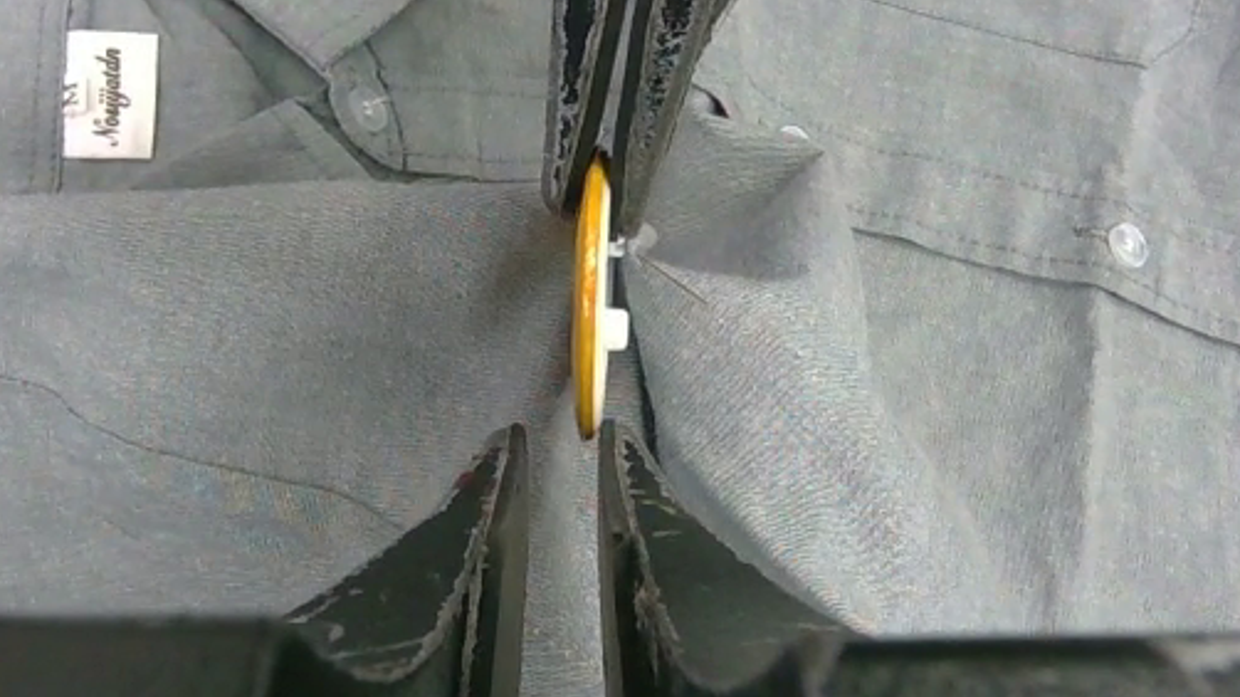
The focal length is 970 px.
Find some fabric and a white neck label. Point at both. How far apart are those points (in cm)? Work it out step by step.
Fabric: pixel (1041, 28), depth ≈ 25.8 cm
White neck label: pixel (112, 67), depth ≈ 24.8 cm
Difference across the image ≈ 24.4 cm
Depth difference = 25.8 - 24.8 = 1.0 cm
Straight-line distance = √(difference across the image² + depth difference²) = √(24.4² + 1.0²) = 24.4 cm
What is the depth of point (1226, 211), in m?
0.246
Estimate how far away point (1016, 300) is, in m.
0.240
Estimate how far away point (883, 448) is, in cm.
16.6
